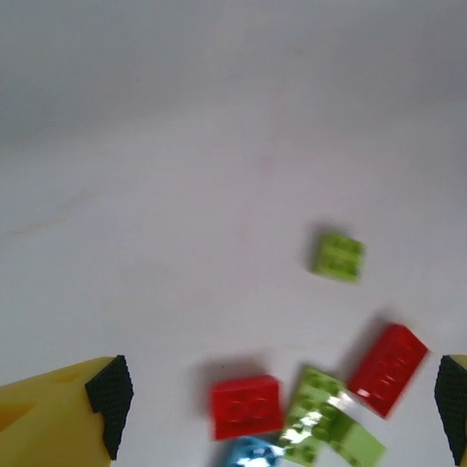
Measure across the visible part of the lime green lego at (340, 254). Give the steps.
Physical size ≈ 3.2 cm
Edges: (335, 278), (345, 237)
Apparent size = √((345 - 335)² + (278 - 237)²) = 42 px
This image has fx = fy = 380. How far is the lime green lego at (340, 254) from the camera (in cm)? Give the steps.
Distance = focal length × physical size / apparent size = 380 × 3.2 / 42 = 29.0 cm
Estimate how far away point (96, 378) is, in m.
0.080
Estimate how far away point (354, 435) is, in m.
0.261
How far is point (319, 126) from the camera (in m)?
0.311
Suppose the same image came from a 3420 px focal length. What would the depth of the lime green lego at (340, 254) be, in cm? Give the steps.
Distance = focal length × physical size / apparent size = 3420 × 3.2 / 42 = 260.6 cm
